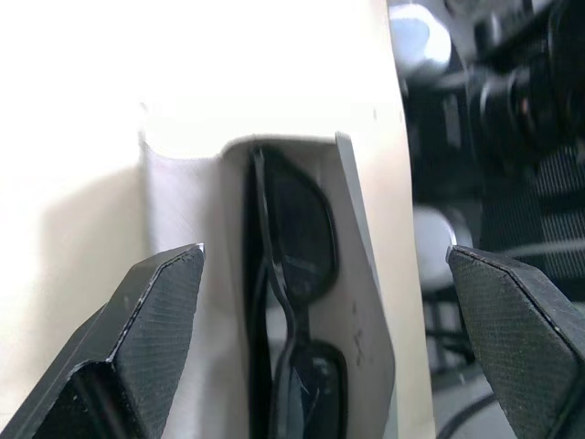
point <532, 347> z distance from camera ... 67 millimeters
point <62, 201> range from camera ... 126 millimeters
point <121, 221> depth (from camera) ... 133 millimeters
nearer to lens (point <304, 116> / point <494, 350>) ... Point <494, 350>
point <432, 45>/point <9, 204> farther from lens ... Point <432, 45>
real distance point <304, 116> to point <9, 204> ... 129 millimeters
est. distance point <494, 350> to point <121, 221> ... 125 millimeters
